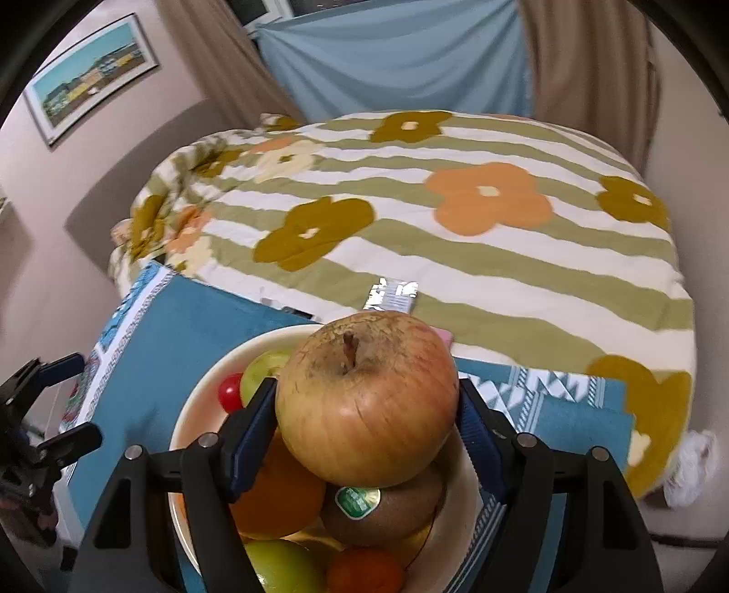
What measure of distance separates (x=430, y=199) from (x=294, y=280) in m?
0.331

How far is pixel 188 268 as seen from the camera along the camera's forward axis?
705 millimetres

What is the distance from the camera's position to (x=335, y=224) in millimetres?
590

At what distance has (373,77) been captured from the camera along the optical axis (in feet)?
3.257

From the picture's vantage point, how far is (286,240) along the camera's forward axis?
626 mm

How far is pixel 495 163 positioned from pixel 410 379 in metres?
0.694

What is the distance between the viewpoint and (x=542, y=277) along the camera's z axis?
0.388 m

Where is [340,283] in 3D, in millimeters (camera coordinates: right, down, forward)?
(-43, -50, 484)

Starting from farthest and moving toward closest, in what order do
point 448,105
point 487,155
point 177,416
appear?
point 448,105, point 487,155, point 177,416

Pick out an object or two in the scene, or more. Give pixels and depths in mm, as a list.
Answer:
- kiwi [383,507]: 101 mm

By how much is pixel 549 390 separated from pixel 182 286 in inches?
16.47

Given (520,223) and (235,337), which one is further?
(520,223)

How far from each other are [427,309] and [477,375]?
0.269m

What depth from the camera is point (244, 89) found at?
1.148 m

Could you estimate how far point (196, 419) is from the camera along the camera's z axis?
16.8cm

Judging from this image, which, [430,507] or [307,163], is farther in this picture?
[307,163]

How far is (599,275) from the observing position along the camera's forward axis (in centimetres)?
34.4

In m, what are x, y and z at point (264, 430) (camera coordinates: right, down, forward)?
(-0.035, 0.042, 0.088)
